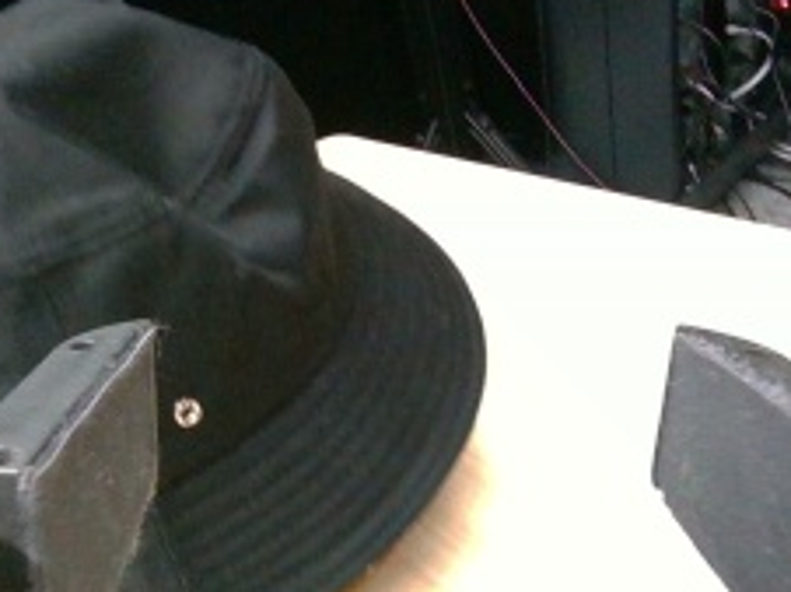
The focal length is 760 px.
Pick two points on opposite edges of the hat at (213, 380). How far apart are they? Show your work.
True size ≈ 23.0 cm
Endpoints: (1, 11), (335, 590)
Apparent size = √((335 − 1)² + (590 − 11)²) = 668 px
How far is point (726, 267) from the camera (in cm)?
43.0
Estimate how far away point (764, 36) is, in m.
1.539
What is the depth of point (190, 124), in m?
0.252
